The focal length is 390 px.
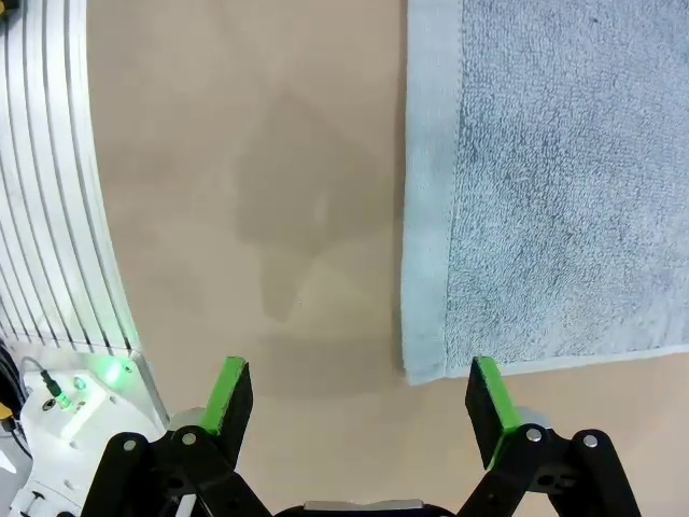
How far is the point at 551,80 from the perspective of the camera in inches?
4.52

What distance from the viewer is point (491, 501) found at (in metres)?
0.07

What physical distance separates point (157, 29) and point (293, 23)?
0.05 metres

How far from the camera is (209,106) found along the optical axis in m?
0.13

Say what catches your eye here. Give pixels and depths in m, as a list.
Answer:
- rail (42, 214): 0.297 m

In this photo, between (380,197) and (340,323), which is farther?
(340,323)

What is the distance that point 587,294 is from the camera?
0.495 feet

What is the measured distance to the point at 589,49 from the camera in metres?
0.11

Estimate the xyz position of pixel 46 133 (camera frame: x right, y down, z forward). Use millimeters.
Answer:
(-270, -121, 261)

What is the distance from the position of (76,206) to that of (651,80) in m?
0.41

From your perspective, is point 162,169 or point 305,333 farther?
point 305,333

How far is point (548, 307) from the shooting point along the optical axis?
15.6cm

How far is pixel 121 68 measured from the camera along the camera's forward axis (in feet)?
0.39

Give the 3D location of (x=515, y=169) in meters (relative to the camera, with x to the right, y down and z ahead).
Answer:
(0.062, -0.036, 0.131)

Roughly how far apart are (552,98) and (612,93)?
0.03 meters

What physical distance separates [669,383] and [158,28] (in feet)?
1.06

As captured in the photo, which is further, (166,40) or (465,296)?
(465,296)

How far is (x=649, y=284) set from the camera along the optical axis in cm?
14.7
